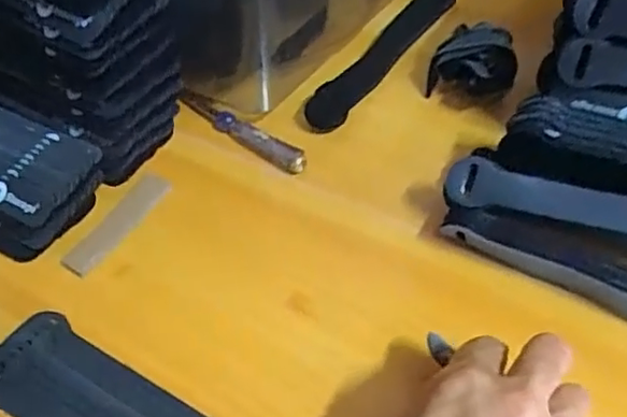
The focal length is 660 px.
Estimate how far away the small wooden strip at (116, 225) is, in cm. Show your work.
Endpoints: (161, 178), (71, 272)
Physical span ≈ 8.3 cm
Span in the image = √((161 − 71)² + (272 − 178)²) = 130 px
Distance = focal length × physical span / span in the image = 660 × 8.3 / 130 = 42.1 cm
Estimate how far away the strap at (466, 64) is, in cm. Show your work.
Endpoints: (429, 63), (517, 63)
Physical span ≈ 6.2 cm
Span in the image = 517 − 429 = 88 px
Distance = focal length × physical span / span in the image = 660 × 6.2 / 88 = 46.5 cm
